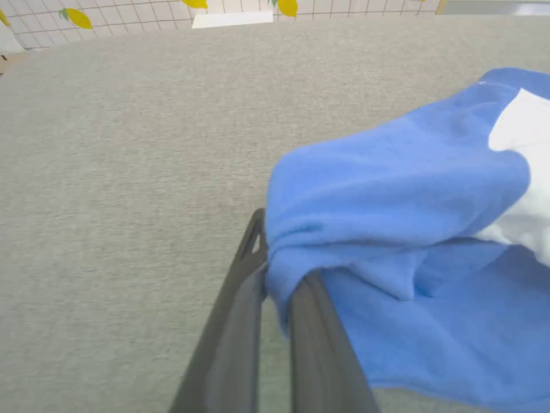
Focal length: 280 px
### For this image, determine the depth of the spot at (11, 207). Use centimeters.
20.3 cm

### For this image, determine the depth of the spot at (411, 55). Use centimeters.
27.0 cm

### For this image, determine the depth of the spot at (236, 116). Use centimeters.
23.3 cm

### For this image, determine the depth of the spot at (10, 211). Use centimeters.
20.1 cm

### For this image, determine the depth of the spot at (15, 20). Use centimeters.
71.6 cm

### For this image, determine the depth of the spot at (439, 27). Use centimeters.
30.1 cm

### Estimate the camera's range to the spot at (123, 357). Use centimeters.
15.6 cm

